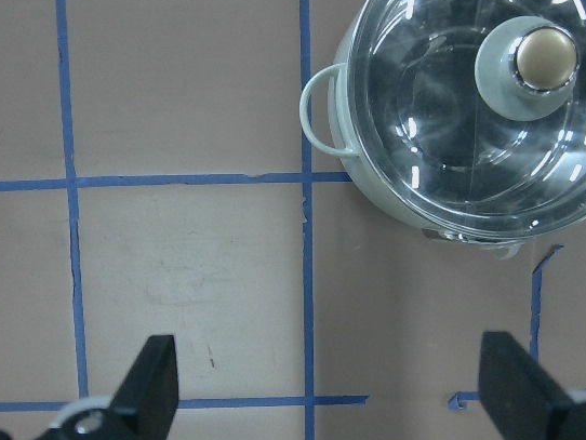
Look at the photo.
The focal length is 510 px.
> Tell me the distance from the camera to pixel (80, 118).
approx. 50.2 cm
> In this picture, how far from the camera is pixel (137, 84)?
approx. 50.0 cm
> Estimate how far from the lens pixel (275, 2) is.
approx. 49.6 cm
